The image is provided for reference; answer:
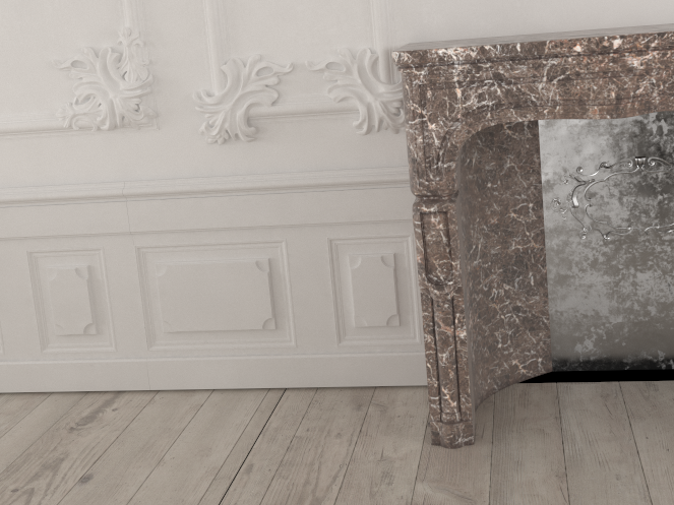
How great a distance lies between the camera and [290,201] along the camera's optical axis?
3225 millimetres

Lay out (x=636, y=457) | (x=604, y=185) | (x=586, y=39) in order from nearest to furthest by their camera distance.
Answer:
(x=586, y=39), (x=636, y=457), (x=604, y=185)

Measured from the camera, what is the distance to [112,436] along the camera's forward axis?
127 inches

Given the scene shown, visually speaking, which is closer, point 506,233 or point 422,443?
point 422,443

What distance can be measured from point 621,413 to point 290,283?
4.02 feet

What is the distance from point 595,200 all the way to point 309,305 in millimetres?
1095

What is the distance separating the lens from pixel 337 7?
302 cm

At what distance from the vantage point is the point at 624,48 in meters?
2.43

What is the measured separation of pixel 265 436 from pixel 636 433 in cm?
119

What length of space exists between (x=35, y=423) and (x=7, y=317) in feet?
1.48

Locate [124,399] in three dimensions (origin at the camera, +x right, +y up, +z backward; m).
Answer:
(-0.79, -0.54, -3.50)

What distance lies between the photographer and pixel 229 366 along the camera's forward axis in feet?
11.3

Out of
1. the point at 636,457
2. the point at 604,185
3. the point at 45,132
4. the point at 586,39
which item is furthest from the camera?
the point at 45,132

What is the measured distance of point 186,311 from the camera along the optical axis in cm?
343

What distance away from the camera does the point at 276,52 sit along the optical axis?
10.2 ft

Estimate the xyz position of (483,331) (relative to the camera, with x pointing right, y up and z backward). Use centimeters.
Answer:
(51, -27, -313)

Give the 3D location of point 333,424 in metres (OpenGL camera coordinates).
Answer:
(-0.01, -0.57, -3.13)

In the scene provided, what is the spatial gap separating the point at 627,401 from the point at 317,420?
41.2 inches

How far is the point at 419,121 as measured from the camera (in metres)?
2.61

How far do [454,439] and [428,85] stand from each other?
3.62ft

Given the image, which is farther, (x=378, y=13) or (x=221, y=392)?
(x=221, y=392)

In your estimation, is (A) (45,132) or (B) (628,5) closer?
(B) (628,5)

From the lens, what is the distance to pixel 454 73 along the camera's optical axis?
2.55 metres
